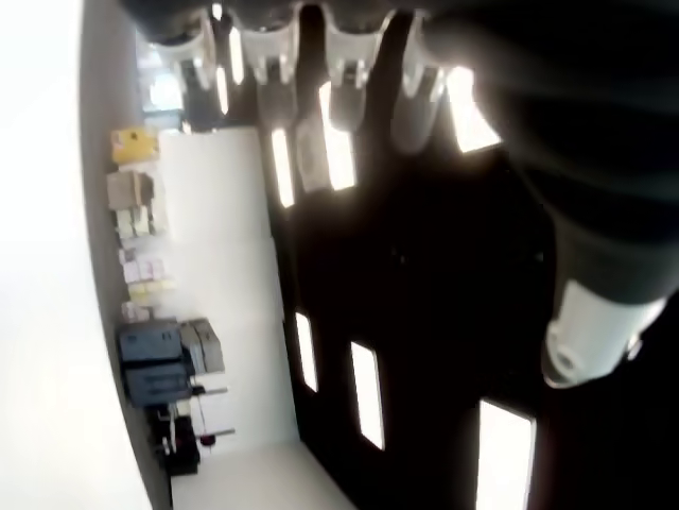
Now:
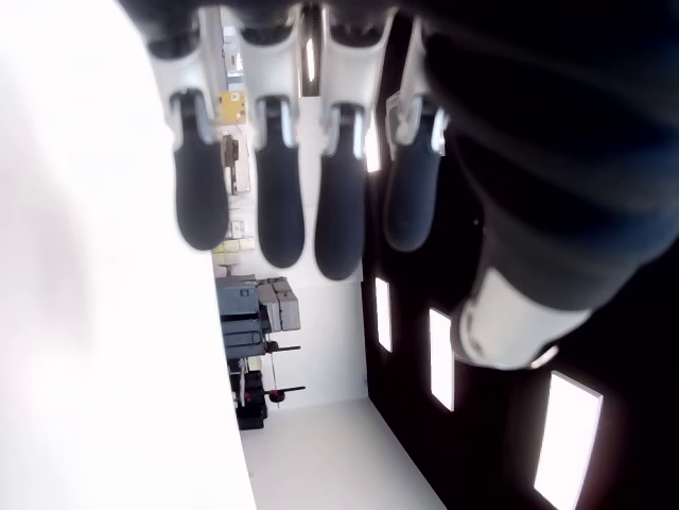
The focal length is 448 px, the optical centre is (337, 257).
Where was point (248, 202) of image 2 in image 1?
[168, 246]
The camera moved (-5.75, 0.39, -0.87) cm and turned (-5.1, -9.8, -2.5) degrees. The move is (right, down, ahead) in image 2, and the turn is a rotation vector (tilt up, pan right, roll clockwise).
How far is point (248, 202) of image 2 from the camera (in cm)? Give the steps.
Same point in image 1: (168, 246)
Lens distortion: too large to triangulate
Depth by eye: about 560.0 cm
